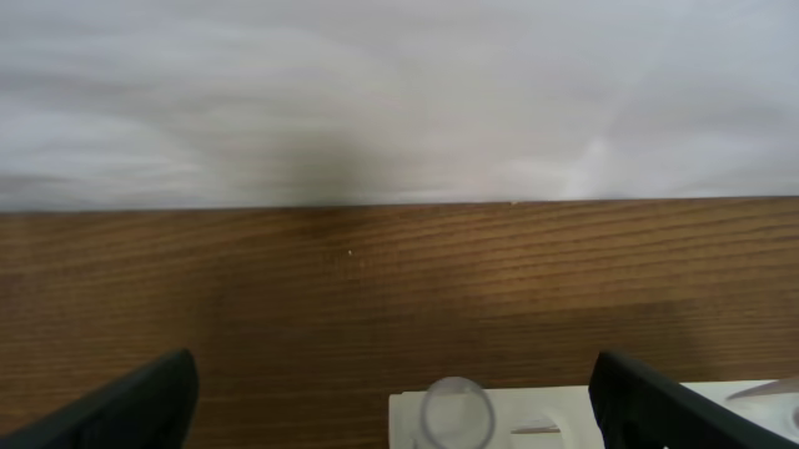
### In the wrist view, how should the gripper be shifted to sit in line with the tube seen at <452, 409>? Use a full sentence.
The in-plane displacement between the gripper axis and the tube seen at <452, 409> amounts to 2.9 cm to the right and 10.1 cm down.

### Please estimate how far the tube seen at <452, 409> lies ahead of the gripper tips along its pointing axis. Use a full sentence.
Counting only the direction the gripper points, the tube seen at <452, 409> is ahead of the jaw tips by 7.3 cm.

